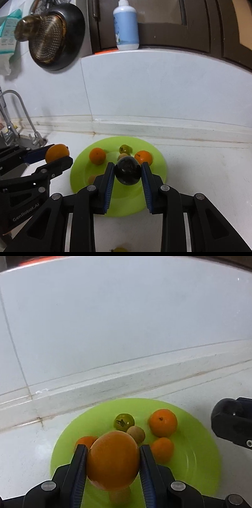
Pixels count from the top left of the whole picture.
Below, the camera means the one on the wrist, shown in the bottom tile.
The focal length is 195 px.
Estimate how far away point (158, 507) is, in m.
0.067
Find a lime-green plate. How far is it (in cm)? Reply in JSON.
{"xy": [200, 461], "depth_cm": 22.4}
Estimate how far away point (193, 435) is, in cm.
25.5
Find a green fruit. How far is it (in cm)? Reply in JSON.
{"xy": [124, 421], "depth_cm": 27.0}
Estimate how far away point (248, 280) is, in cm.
30.5
